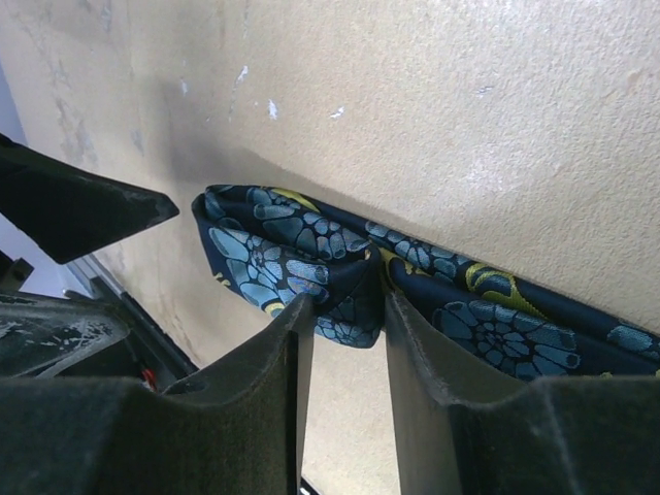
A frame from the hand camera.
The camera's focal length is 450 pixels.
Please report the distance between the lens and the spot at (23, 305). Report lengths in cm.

Roughly 15.1cm

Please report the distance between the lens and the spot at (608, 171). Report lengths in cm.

Roughly 9.6cm

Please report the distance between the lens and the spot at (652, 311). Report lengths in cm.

Roughly 9.9cm

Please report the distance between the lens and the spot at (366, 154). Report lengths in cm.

Roughly 14.9cm

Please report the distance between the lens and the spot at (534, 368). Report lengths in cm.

Roughly 11.6cm

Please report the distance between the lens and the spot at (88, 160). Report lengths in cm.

Roughly 38.7cm

